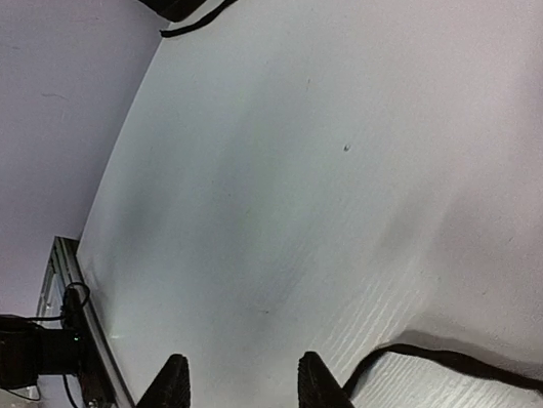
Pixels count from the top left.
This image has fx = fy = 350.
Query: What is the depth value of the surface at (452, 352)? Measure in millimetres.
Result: 149mm.
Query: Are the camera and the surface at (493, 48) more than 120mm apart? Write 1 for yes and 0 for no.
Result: 1
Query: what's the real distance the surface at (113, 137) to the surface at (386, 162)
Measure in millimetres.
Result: 414mm.
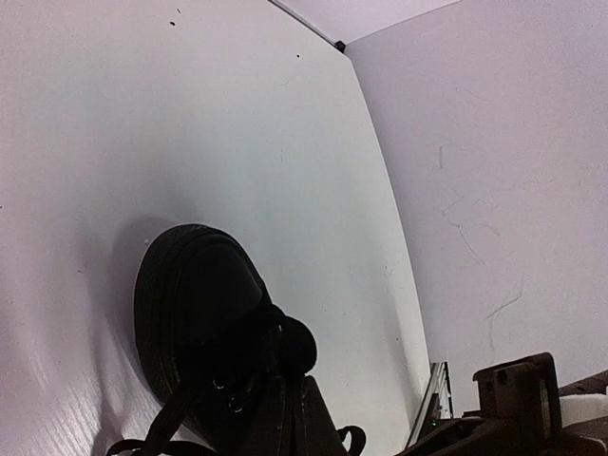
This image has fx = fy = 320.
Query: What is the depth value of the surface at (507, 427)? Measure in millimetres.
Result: 101mm.
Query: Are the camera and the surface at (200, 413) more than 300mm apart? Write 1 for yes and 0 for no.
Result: 0
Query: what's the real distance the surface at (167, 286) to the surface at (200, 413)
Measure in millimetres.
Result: 62mm.
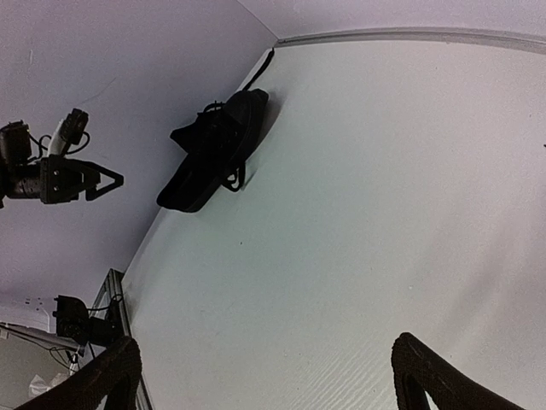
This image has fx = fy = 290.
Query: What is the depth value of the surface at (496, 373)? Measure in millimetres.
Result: 142mm.
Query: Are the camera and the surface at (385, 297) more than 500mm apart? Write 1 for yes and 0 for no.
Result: 0
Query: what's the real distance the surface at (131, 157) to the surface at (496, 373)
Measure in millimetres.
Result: 718mm.
